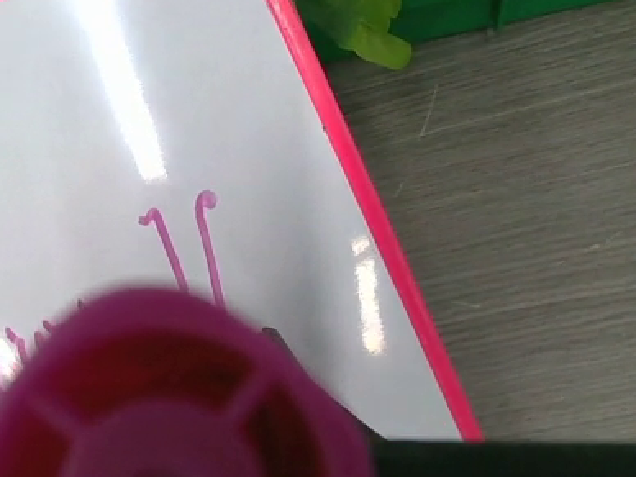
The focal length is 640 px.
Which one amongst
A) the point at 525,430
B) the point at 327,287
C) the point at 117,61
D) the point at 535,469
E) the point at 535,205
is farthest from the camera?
the point at 535,205

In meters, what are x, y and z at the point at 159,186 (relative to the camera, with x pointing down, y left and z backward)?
(-0.013, 0.041, -0.161)

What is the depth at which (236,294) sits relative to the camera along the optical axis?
0.564 feet

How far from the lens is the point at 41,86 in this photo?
151 mm

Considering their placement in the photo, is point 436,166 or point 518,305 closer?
point 518,305

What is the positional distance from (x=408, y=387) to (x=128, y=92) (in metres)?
0.111

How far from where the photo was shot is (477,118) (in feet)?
1.030

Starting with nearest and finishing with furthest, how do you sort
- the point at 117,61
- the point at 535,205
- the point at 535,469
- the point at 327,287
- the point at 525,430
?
the point at 535,469, the point at 117,61, the point at 327,287, the point at 525,430, the point at 535,205

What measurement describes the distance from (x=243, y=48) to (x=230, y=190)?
35 mm

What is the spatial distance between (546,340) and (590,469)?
0.257 m

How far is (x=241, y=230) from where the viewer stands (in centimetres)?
16.7

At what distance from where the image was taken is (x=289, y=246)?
169 millimetres

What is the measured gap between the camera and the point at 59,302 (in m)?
0.166

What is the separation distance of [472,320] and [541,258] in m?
0.041

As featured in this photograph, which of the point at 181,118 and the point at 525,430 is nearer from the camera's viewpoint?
the point at 181,118

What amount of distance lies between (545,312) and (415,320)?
0.129 metres

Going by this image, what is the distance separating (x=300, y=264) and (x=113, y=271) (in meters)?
0.050

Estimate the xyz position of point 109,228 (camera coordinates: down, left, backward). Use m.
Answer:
(-0.003, 0.055, -0.163)

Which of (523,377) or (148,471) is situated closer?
(148,471)

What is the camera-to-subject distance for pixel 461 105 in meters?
0.316

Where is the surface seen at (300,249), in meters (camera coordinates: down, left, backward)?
(0.003, 0.005, -0.170)

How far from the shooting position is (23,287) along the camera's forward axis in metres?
0.164

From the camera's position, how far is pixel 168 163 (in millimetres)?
160
